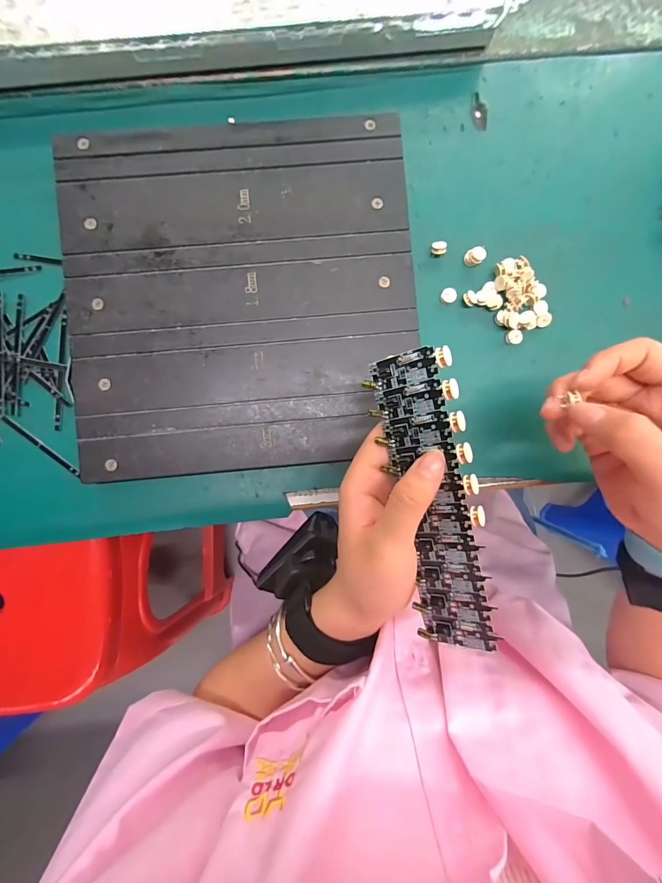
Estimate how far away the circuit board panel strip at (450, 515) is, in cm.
19.0
